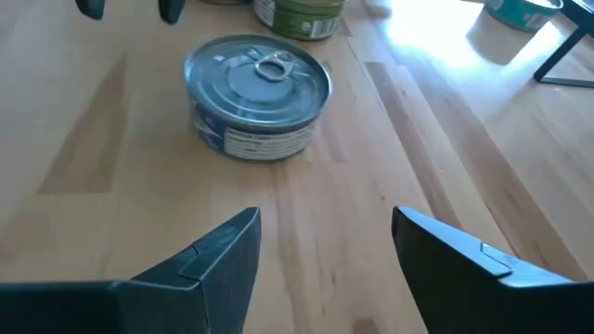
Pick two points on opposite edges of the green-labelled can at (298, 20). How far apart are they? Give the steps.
Real span ≈ 6.9 cm
Endpoints: (261, 20), (338, 20)
Span in pixels = 338 − 261 = 77 px
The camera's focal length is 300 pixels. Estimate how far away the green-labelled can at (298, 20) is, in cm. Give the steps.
Depth = focal length × real span / span in pixels = 300 × 6.9 / 77 = 26.9 cm
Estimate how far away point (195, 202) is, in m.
0.16
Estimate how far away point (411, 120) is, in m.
0.24
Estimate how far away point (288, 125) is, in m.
0.16
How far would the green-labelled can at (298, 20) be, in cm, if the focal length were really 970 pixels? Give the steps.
Depth = focal length × real span / span in pixels = 970 × 6.9 / 77 = 86.9 cm
